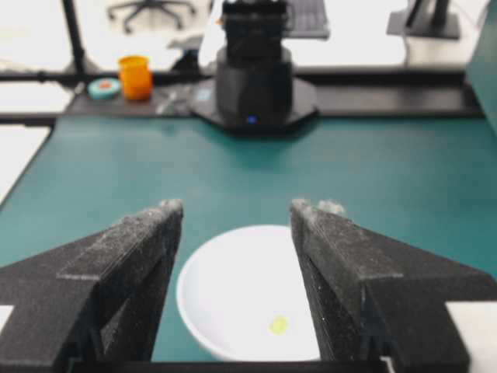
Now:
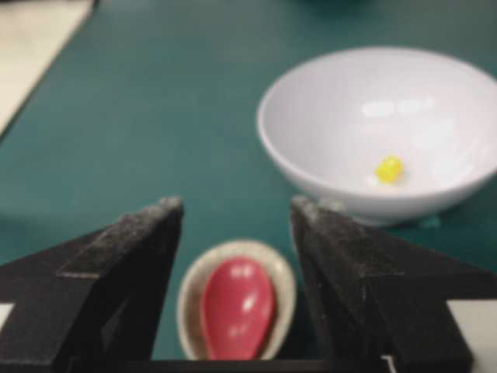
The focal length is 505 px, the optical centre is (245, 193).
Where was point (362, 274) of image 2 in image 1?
on the gripper
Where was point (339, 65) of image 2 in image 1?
[246, 238]
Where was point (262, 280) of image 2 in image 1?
out of view
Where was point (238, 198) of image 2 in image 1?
[160, 343]
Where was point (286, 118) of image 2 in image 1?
[201, 282]
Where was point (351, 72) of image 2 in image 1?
[255, 243]
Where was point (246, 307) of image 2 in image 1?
out of view
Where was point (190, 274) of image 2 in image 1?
out of view
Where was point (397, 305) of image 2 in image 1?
on the gripper
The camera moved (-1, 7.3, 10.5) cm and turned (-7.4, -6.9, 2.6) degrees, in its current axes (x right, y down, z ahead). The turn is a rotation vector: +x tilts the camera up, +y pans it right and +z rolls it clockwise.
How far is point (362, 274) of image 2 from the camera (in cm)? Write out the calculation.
Match in image 1: it moves with the camera, so can't triangulate
Depth by eye ≈ 9.0 cm
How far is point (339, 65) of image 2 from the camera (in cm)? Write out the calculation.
Match in image 1: (246, 238)
Lens distortion: small
Without the rotation = (246, 238) rotated by (7.4, 6.9, -2.6) degrees = (308, 171)
Parallax in y = 171 - 65 = 106 px
Pixels from centre = 171 - 193 = -22 px
Depth = (focal length * move down - pixels from centre * move ahead) / parallax = (505 * 7.3 - (-22) * 10.5) / 106 = (3686.5 - (-231)) / 106 = 3917.5 / 106 = 37.0 cm
